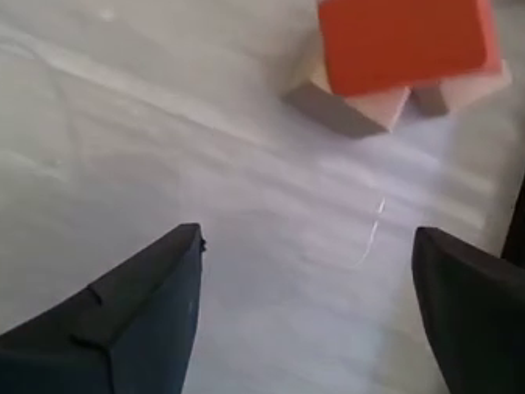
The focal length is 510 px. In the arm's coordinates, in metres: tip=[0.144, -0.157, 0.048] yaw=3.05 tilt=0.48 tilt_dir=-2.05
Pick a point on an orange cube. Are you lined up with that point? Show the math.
Orange cube: at (407, 25)
Spot straight below the gripper: (252, 234)
Error right in the picture ≈ 0.035 m
Error up in the picture ≈ 0.059 m
Picture right, in the arm's axes = (cos(yaw), sin(yaw)) = (cos(3.05), sin(3.05)) = (-0.996, 0.091)
Picture up, in the arm's axes = (-sin(yaw), cos(yaw)) = (-0.091, -0.996)
Move = error right × picture right + error up × picture up = 0.035 × (-0.996, 0.091) + 0.059 × (-0.091, -0.996) = (-0.040, -0.056) m
New position = tip + move = (0.144, -0.157) + (-0.040, -0.056) = (0.104, -0.213) m
Length of the move = √((-0.040)² + (-0.056)²) = 0.069 m
Lined up (within 0.02 m)? 0.069 ≥ 0.02, so no
